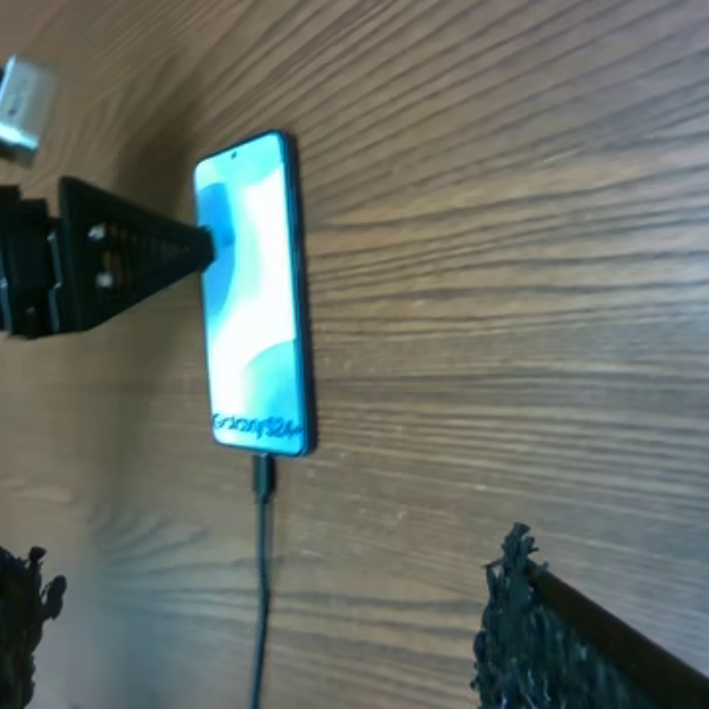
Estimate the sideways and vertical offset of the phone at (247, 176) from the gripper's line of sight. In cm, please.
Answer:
left: 1.3 cm / up: 1.7 cm
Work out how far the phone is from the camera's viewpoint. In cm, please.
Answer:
32.5 cm
